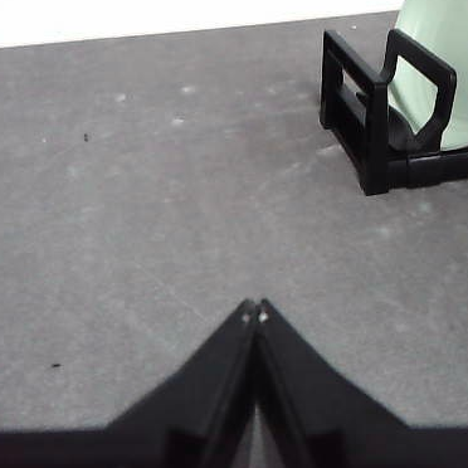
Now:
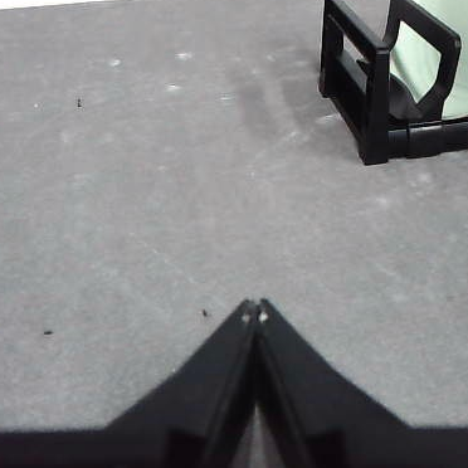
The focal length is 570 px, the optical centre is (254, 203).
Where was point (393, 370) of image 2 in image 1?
[397, 400]
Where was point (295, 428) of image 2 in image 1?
on the gripper
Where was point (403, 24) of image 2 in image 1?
[400, 59]
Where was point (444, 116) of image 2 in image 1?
[443, 147]
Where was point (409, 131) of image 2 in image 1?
[408, 162]
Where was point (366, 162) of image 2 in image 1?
[367, 193]
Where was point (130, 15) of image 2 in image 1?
[135, 51]
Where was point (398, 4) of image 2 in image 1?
[395, 40]
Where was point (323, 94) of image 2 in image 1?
[324, 126]
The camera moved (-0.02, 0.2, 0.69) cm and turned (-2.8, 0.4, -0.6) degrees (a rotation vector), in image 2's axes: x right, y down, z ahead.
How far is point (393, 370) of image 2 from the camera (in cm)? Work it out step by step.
Match in image 1: (397, 400)
Lens distortion: small
Corrected for the turn = (397, 400) rotated by (2.8, -0.4, 0.6) degrees = (389, 370)
Shift in x = 389 - 393 = -4 px, too small to triangulate
Estimated depth: about 24.3 cm
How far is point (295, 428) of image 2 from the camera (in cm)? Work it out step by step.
Match in image 1: it moves with the camera, so can't triangulate
Estimated depth: about 7.9 cm
